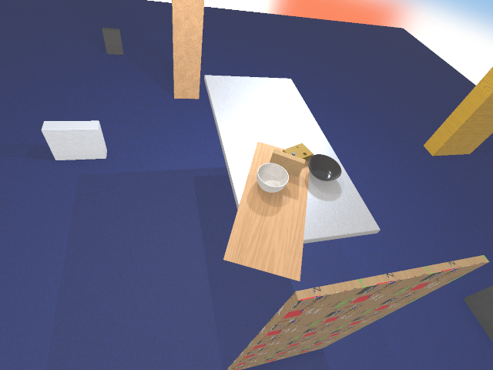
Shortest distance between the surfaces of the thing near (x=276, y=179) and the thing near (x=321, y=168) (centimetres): 11.6cm
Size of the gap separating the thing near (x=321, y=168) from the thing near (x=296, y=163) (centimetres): 2.4cm
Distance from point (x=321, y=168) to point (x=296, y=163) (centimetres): 17.0cm
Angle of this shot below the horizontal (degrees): 49°
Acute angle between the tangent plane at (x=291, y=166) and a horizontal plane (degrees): 90°
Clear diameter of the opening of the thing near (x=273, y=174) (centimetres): 12.2cm
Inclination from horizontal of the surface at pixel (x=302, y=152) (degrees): 2°
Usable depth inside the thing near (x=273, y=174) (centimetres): 5.6cm
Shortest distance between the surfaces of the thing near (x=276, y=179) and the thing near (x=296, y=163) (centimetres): 3.0cm
